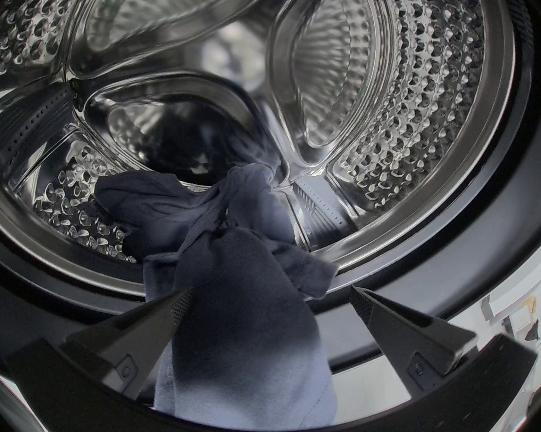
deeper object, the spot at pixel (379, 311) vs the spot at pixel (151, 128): the spot at pixel (151, 128)
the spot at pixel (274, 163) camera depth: 11.7 inches
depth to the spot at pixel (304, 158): 12.1 inches
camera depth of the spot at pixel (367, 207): 9.3 inches
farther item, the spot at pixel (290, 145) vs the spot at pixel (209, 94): the spot at pixel (290, 145)
